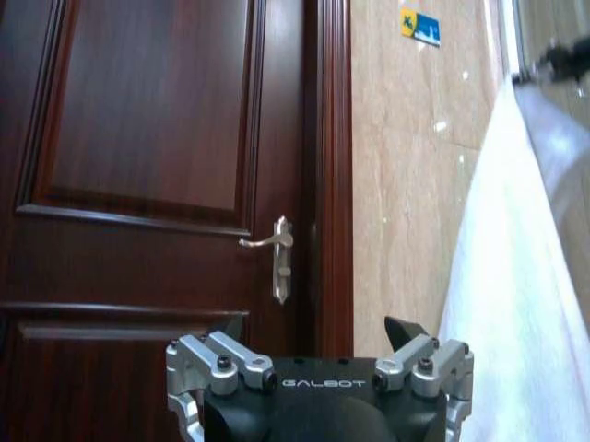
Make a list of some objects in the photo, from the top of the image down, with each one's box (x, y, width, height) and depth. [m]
brown wooden door: [0, 0, 307, 441]; 0.641 m
blue yellow sticker: [400, 6, 41, 41]; 0.798 m
silver door handle: [239, 216, 55, 89]; 0.681 m

